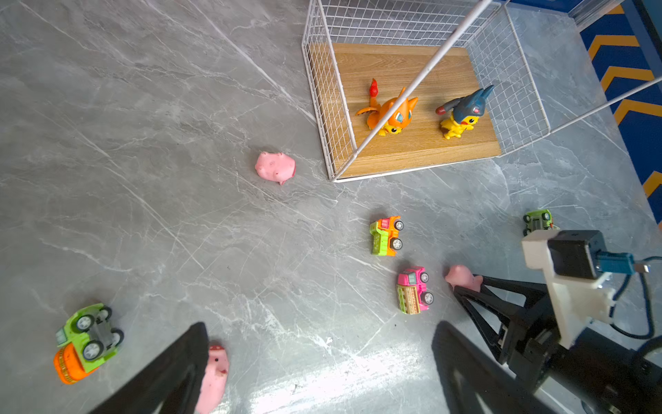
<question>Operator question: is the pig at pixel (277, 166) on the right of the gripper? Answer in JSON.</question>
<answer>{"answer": false}</answer>
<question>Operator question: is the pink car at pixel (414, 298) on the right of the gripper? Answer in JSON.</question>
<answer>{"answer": true}</answer>
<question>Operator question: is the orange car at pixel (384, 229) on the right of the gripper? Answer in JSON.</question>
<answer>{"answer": true}</answer>
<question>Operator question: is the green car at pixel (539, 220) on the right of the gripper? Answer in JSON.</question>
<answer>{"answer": true}</answer>
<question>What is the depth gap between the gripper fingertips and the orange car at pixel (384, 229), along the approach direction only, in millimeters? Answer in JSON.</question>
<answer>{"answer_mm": 177}</answer>
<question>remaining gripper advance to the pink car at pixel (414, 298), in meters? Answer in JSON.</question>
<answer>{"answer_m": 0.134}</answer>
